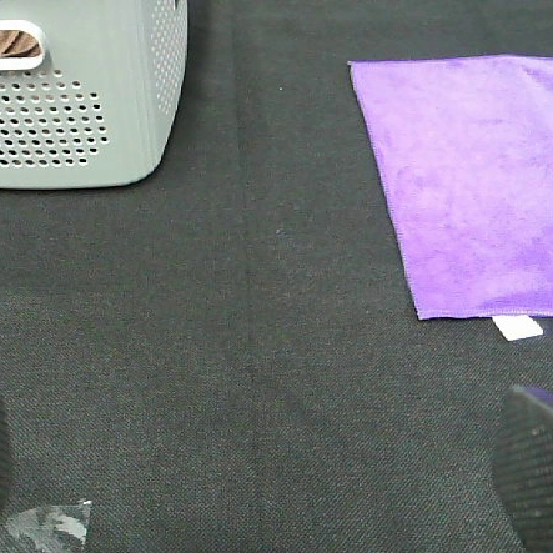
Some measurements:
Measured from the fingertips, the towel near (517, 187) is 390 mm away.
